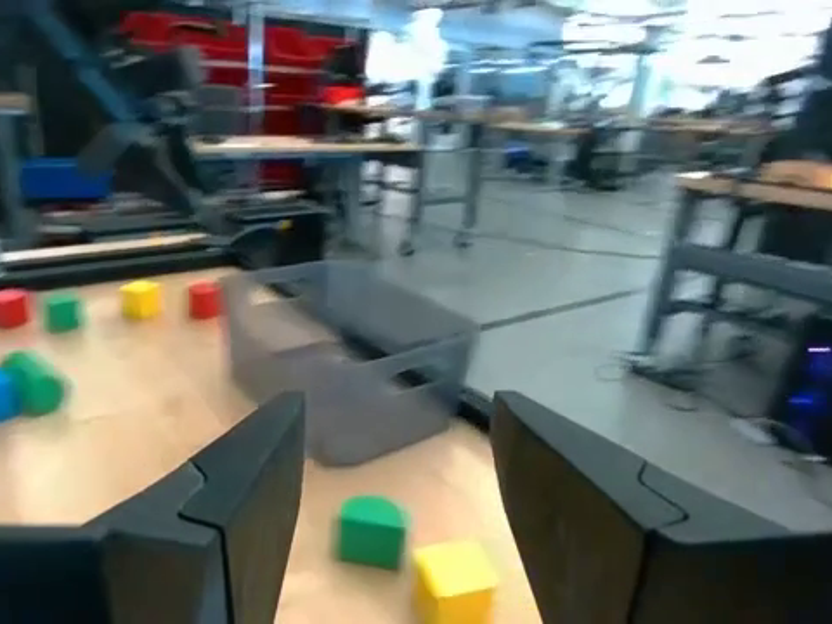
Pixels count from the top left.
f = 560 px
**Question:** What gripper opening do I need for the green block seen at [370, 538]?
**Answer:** 3.6 centimeters

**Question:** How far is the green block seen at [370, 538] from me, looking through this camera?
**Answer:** 29.6 centimeters

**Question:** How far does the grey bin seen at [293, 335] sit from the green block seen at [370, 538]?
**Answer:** 30.3 centimeters

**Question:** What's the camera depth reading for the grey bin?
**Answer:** 57.5 centimeters

